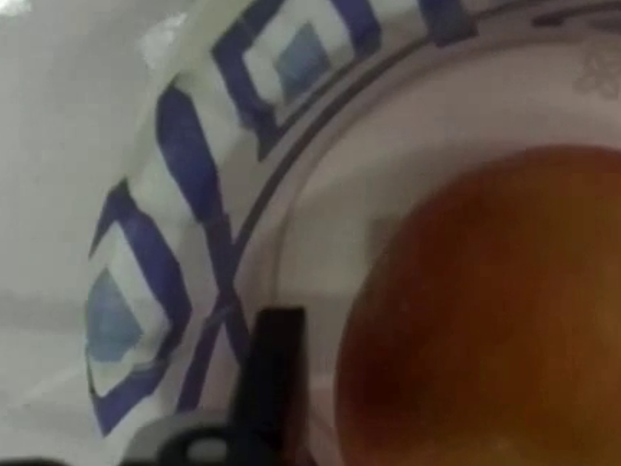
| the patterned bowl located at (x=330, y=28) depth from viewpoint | 5.7 inches |
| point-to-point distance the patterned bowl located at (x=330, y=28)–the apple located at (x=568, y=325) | 2.1 inches |
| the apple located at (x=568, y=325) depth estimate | 5.7 inches |
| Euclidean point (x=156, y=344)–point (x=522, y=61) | 3.0 inches |
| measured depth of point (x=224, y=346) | 7.4 inches |
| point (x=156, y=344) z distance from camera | 6.7 inches |
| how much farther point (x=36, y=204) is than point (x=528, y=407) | 2.0 inches |
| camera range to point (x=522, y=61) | 7.1 inches |
